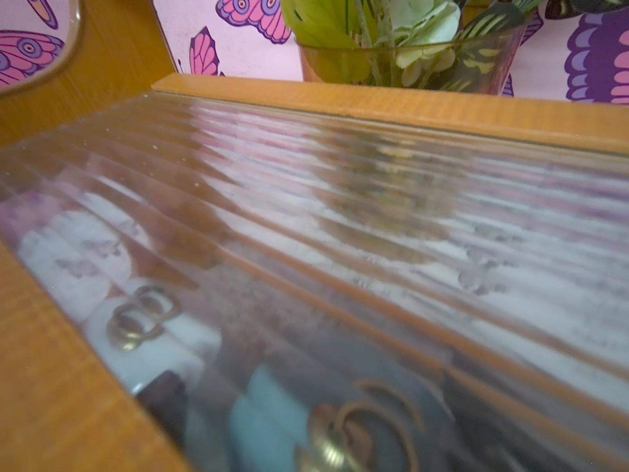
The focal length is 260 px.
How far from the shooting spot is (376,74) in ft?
0.621

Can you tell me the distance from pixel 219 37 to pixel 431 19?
0.420m

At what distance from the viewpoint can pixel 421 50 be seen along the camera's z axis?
0.559 feet

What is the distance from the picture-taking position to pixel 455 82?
0.587ft

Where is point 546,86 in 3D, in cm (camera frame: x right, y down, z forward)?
(26.7, -16.0, 30.2)

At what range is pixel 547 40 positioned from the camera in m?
0.281

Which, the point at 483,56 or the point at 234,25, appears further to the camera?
the point at 234,25

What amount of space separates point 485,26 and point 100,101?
0.254m

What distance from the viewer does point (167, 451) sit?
50 mm

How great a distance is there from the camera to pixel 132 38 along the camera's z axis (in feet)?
0.529

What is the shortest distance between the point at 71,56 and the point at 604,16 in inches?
17.43

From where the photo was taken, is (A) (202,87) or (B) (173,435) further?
(A) (202,87)

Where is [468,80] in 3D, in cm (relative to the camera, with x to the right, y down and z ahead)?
(10.4, -9.8, 17.8)

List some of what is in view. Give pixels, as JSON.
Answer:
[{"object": "pale blue canister", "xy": [269, 408]}]

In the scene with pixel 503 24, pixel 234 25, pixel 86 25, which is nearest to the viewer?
pixel 86 25

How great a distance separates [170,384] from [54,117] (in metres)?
0.165

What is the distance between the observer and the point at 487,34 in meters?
0.175

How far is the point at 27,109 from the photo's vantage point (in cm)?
13.5
